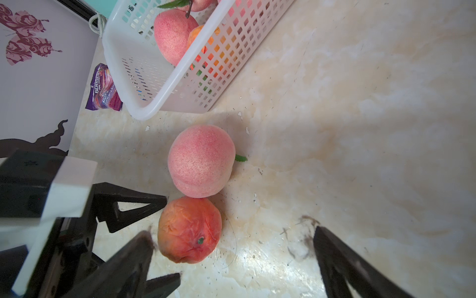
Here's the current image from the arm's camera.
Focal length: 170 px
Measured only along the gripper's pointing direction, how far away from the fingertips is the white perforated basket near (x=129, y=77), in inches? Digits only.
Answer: 7.4
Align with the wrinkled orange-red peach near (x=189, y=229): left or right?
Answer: left
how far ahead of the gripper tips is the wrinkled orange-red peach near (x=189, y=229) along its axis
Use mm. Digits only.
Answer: 58
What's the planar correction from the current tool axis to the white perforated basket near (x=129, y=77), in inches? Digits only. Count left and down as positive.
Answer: (5.9, -2.4)
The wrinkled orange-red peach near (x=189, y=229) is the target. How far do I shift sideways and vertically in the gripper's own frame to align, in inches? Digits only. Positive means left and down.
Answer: (1.9, 2.6)
